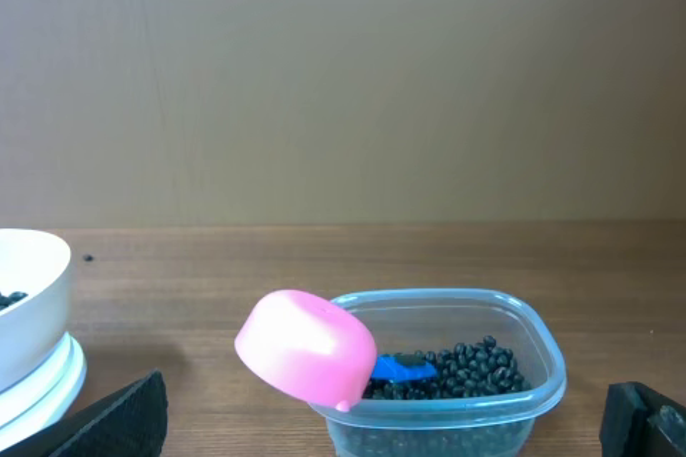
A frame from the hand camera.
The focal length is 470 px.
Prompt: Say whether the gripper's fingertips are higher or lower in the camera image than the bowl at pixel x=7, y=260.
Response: lower

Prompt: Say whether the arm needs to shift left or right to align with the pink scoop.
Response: left

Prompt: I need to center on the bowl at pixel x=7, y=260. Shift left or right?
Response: left

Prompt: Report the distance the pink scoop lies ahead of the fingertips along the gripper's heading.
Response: 10.3 centimeters

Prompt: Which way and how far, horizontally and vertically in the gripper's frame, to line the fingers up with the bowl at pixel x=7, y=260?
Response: 31.1 centimeters left and 10.2 centimeters down

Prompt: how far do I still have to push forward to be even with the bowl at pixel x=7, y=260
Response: 25.2 centimeters

